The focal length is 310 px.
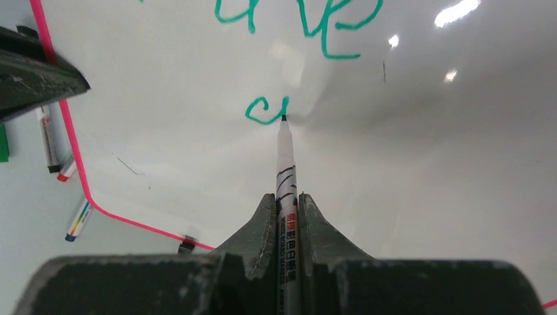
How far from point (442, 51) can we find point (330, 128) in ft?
0.23

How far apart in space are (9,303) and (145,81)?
0.984 ft

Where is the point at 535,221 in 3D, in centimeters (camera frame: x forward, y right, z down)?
(19.9, 17.3, 4.3)

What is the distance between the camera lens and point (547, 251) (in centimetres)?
21.5

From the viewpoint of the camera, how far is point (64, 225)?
31.7 centimetres

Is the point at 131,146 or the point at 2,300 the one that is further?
the point at 2,300

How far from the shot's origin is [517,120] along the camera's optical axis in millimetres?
155

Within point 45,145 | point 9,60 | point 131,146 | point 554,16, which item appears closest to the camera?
point 554,16

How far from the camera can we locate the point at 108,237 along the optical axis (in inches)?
12.61

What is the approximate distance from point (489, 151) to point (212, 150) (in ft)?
0.56

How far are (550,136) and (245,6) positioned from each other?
0.17 metres

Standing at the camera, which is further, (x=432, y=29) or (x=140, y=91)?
(x=140, y=91)

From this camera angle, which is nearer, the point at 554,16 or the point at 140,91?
the point at 554,16

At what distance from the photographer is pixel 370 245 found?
0.25 m

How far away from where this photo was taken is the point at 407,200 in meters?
0.21

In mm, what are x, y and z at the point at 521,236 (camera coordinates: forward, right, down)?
(211, 173, 56)

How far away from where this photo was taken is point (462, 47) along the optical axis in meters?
0.14

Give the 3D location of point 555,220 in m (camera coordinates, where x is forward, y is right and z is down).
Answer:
(0.194, 0.183, 0.042)

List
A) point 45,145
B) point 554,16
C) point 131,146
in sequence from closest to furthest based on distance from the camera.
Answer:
point 554,16, point 131,146, point 45,145

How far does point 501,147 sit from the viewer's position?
6.59 inches

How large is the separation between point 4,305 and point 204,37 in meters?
0.35

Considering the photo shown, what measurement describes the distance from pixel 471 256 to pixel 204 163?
0.22 metres

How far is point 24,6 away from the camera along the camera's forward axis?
12.17 inches
